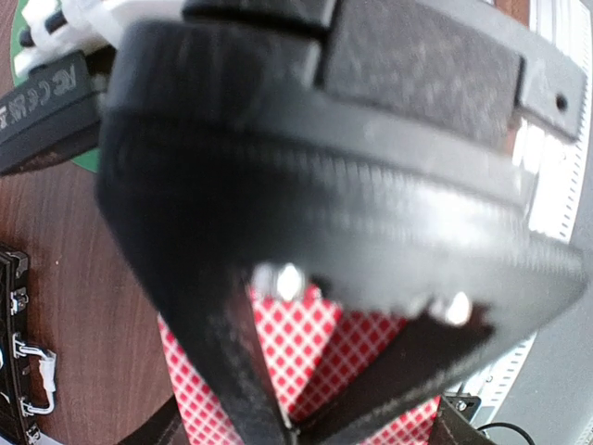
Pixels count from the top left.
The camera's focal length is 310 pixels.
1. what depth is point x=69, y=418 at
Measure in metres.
0.264 metres
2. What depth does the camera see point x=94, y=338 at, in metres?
0.255 metres
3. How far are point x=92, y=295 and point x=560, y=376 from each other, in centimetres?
60.1 centimetres
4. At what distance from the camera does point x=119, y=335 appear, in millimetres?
257 millimetres
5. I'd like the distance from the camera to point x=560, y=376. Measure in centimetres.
31.5 centimetres
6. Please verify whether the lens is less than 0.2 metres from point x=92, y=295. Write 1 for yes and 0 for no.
0
